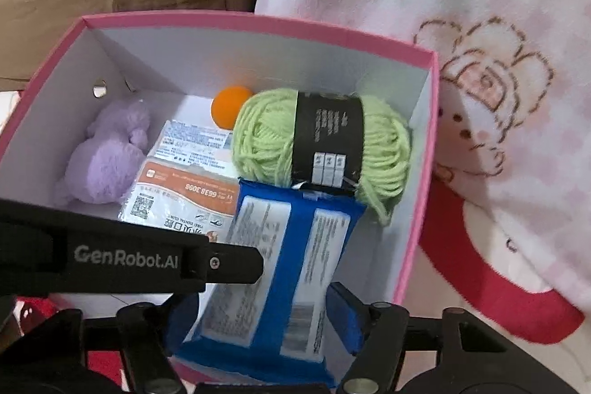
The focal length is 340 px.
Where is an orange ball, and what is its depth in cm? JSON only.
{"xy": [228, 103], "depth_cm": 25.0}
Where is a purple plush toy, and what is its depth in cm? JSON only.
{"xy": [103, 166], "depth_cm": 24.7}
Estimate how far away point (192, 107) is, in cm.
29.6
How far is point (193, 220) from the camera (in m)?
0.22
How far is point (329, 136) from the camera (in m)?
0.19
